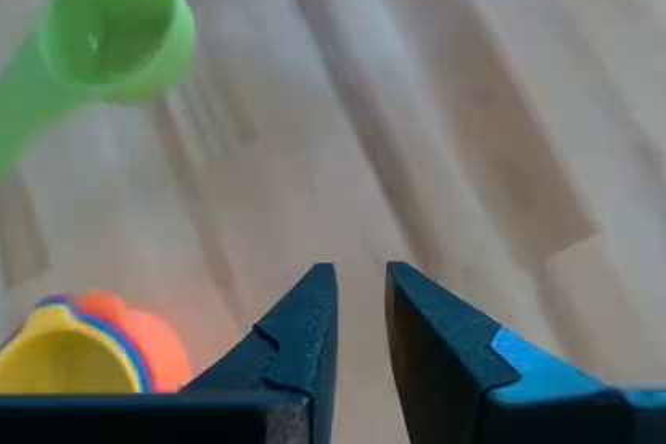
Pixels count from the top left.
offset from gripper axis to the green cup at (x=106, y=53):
10.1 centimetres left and 3.4 centimetres up
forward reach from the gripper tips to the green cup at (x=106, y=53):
13.6 centimetres
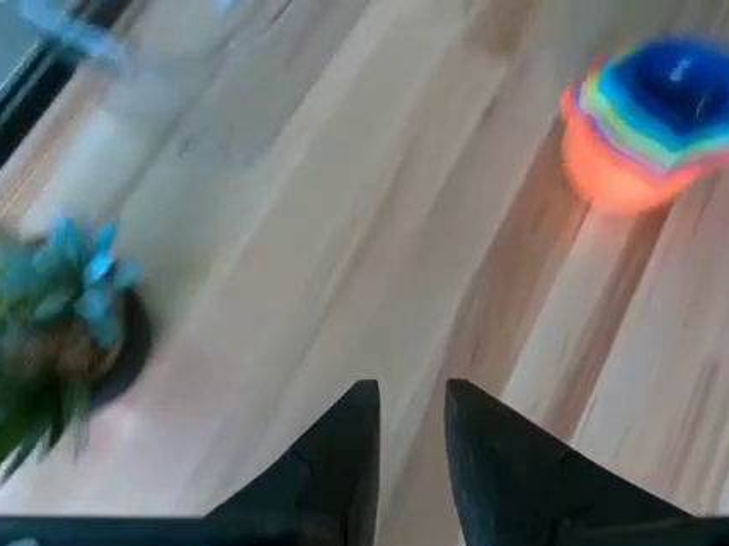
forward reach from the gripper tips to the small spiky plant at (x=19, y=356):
11.1 centimetres
